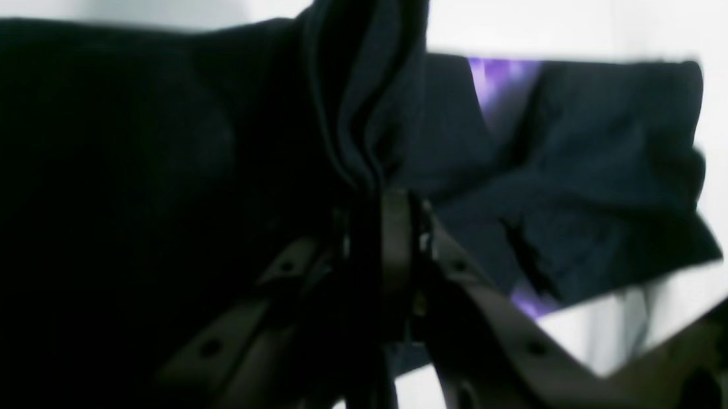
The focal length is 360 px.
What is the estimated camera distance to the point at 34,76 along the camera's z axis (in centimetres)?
10.6

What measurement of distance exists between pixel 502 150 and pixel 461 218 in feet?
0.141

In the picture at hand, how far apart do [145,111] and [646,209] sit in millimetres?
297

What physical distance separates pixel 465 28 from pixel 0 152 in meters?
0.188

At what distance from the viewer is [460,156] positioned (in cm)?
16.4

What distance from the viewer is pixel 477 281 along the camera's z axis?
77 millimetres

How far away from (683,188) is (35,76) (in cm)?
37.0

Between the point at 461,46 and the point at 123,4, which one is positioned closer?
the point at 123,4

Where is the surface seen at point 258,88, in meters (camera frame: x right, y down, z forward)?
(-0.036, -0.040, 0.126)

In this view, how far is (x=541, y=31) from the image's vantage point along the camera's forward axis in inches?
8.07

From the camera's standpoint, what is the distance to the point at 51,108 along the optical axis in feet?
0.353

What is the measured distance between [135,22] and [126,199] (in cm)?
6.1

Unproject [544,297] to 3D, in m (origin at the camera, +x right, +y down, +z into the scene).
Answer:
(0.100, 0.052, 0.193)

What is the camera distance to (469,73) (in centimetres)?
17.9

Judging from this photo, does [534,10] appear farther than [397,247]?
Yes

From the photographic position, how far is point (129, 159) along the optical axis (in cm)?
11.5

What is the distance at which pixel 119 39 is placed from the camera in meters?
0.117

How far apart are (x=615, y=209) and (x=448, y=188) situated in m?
0.134

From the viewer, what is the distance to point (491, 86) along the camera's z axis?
0.188 metres

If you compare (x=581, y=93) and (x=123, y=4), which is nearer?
(x=123, y=4)

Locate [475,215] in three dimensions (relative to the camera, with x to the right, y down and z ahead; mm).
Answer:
(53, 5, 167)
